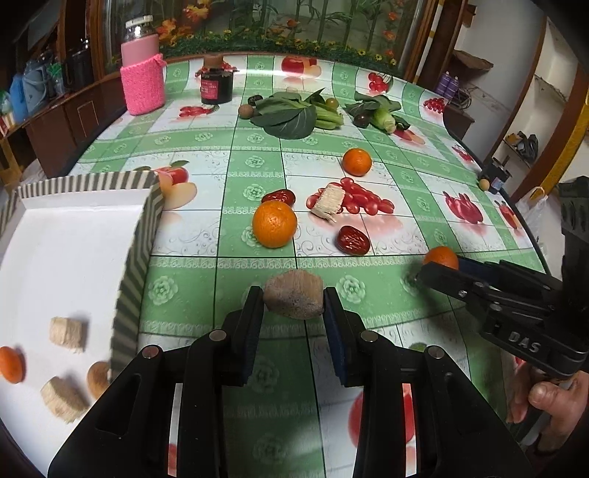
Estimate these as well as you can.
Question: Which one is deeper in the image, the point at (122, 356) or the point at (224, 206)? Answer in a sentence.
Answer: The more distant is the point at (224, 206).

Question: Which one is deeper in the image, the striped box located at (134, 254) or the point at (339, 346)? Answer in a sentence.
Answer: The more distant is the striped box located at (134, 254).

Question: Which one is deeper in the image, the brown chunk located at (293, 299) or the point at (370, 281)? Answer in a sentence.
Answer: The more distant is the point at (370, 281).

